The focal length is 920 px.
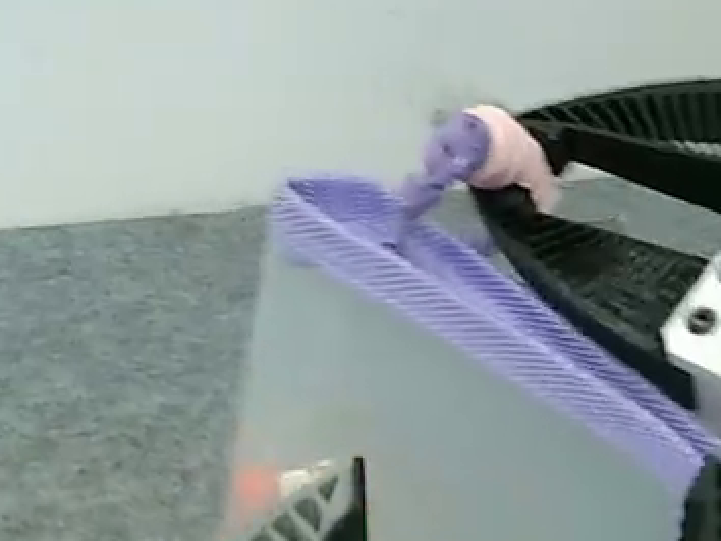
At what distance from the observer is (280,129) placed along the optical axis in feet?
1.91

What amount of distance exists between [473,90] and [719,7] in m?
0.21

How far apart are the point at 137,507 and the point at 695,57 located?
1.760 ft

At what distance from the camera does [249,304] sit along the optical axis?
520 mm

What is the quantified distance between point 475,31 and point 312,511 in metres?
0.53

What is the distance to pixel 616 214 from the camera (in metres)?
0.68

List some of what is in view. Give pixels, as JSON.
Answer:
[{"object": "pouch", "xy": [465, 519]}]

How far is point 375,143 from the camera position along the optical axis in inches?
24.40

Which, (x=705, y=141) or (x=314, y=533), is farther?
(x=705, y=141)

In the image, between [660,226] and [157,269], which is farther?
[660,226]

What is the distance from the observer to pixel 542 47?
0.63 metres

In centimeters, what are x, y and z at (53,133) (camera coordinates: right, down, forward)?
(-16.6, -7.4, 52.6)

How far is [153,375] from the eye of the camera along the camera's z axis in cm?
45.9

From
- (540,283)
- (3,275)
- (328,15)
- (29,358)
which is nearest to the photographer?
(540,283)

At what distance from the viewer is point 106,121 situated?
53.5 centimetres

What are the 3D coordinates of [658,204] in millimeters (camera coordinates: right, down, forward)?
(231, -52, 701)

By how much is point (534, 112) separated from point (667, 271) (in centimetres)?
6.0

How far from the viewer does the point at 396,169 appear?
638 millimetres
